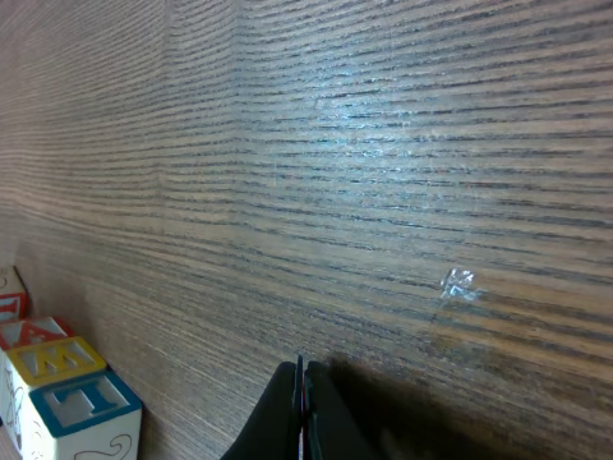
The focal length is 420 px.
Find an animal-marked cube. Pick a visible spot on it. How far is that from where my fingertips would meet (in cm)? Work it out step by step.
Where the fingertips would meet: pixel (302, 381), depth: about 9.5 cm
Animal-marked cube: pixel (84, 419), depth: about 14.0 cm
Forward = object depth - fingertip depth = 14.0 - 9.5 = 4.5 cm
Right of the fingertips: about -7.5 cm
Down from the fingertips: about 3.0 cm
Straight-line distance = sqrt(forward^2 + right^2 + down^2) = sqrt(4.5^2 + (-7.5)^2 + 3.0^2) = 9.2 cm
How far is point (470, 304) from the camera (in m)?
0.075
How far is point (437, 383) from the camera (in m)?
0.080
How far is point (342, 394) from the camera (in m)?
0.094
